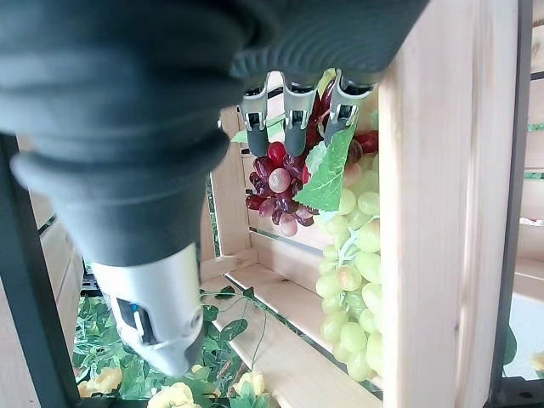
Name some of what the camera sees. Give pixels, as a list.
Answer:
- green leaf (331, 171)
- purple grapes (276, 183)

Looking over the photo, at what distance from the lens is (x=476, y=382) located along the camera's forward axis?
0.153 metres

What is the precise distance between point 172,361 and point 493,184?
16.0 cm

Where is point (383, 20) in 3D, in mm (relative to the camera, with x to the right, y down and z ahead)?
(30, -48, 65)

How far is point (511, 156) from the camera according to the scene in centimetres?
13.7

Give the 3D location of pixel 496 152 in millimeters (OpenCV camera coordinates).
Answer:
(114, -31, 128)

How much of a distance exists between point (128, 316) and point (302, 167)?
0.178 meters

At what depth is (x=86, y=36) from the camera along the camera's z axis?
0.039 m

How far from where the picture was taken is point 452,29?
0.101 m

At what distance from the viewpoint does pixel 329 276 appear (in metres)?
0.252

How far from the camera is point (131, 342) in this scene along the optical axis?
0.242 ft

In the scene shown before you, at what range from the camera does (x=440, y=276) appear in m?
0.121

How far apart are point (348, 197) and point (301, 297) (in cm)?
25.5

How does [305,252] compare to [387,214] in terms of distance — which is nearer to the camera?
[387,214]

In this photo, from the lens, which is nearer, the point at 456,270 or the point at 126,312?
the point at 126,312

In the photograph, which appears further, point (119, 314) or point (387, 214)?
point (387, 214)

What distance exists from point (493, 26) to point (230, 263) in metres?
0.500

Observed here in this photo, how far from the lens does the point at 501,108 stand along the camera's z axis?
126 millimetres
